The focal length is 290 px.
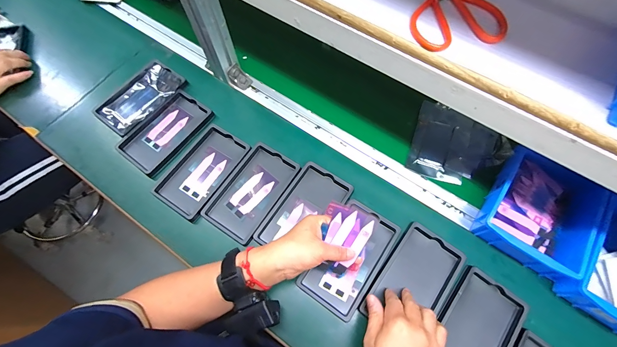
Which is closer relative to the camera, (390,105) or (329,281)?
(329,281)

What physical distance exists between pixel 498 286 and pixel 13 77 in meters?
0.920

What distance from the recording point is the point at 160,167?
491 mm

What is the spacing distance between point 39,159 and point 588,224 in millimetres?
1137

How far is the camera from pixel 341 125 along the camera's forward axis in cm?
96.7

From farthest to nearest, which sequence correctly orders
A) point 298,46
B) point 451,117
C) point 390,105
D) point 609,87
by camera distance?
point 390,105, point 298,46, point 451,117, point 609,87

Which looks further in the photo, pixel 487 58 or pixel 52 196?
pixel 52 196

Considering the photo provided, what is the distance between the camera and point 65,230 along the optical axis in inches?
47.50

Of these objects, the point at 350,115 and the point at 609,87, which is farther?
the point at 350,115

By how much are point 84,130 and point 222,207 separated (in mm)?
316

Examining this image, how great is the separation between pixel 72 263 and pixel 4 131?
0.684 metres

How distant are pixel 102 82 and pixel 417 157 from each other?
62.8 cm

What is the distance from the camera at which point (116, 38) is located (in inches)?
23.87

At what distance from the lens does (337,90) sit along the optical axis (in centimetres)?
90.6

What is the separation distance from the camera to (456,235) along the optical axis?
1.522 ft

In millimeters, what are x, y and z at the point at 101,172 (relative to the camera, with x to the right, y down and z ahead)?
(-356, -2, 497)

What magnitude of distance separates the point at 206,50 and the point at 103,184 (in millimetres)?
289

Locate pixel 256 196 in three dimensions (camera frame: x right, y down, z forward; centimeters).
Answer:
(-8.7, 3.8, 48.0)

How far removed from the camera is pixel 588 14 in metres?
0.328

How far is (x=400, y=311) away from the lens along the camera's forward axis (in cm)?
34.8

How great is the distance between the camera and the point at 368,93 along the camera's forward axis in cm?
90.8

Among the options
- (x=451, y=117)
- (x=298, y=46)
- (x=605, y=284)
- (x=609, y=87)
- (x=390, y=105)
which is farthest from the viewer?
(x=390, y=105)

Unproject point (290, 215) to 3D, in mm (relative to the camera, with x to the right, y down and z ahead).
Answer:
(-29, 68, 465)
